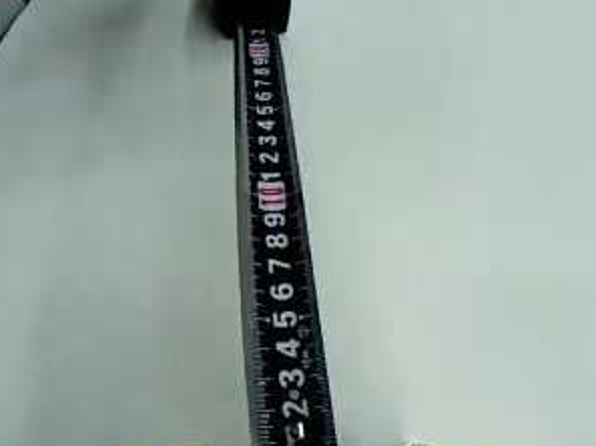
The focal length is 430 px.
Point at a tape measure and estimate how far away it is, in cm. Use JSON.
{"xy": [291, 412], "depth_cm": 12.3}
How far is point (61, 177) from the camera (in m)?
0.188
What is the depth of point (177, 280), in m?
0.162
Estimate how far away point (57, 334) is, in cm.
15.2
